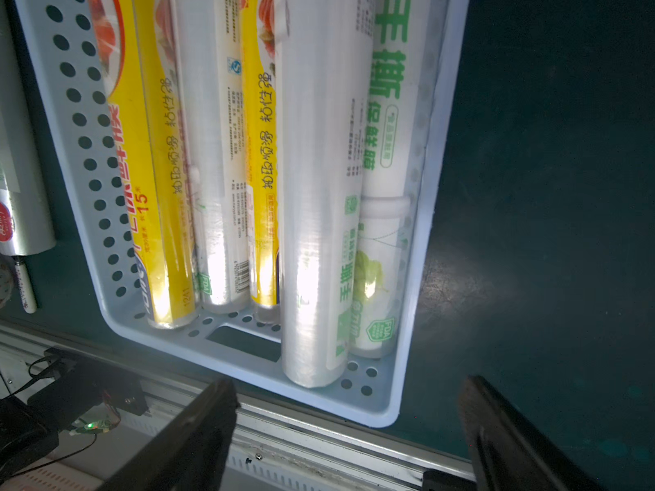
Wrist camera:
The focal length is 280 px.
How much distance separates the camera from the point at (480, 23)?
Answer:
approximately 0.16 metres
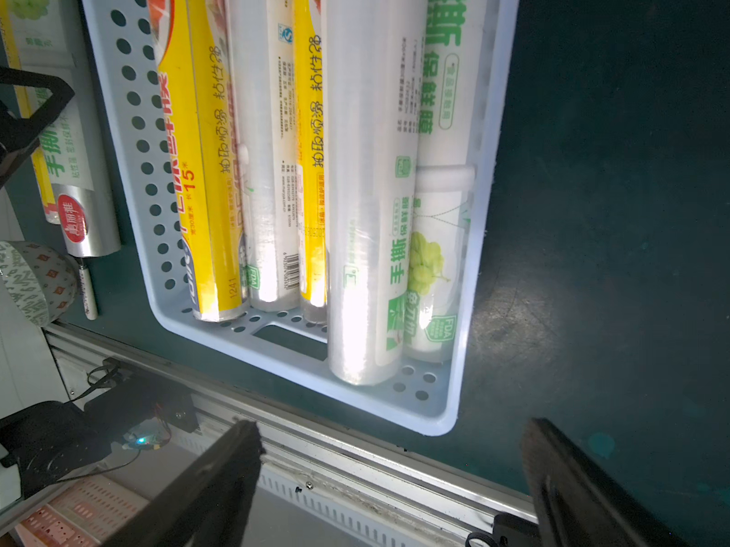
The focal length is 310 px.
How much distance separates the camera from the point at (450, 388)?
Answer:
approximately 0.16 metres
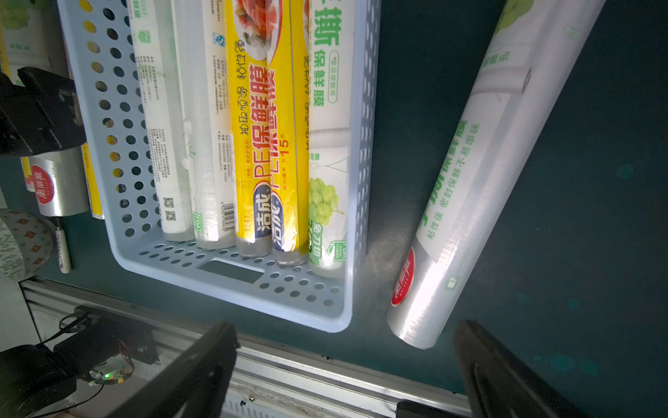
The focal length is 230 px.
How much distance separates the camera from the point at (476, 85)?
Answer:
approximately 0.16 metres
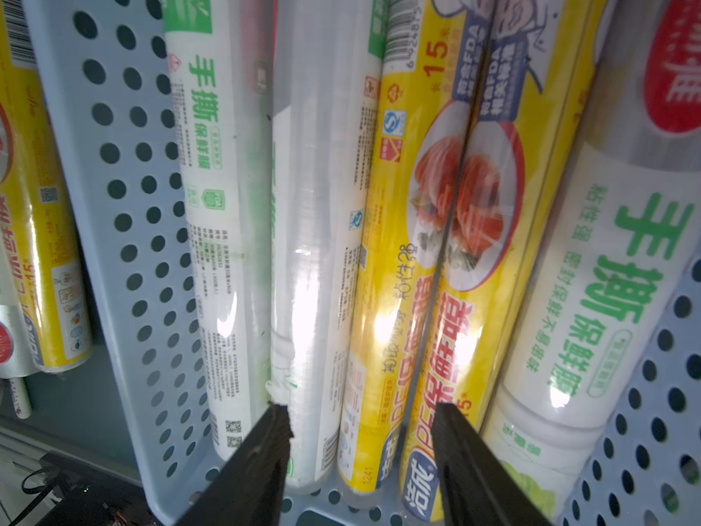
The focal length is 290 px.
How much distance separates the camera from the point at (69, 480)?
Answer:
approximately 0.38 metres
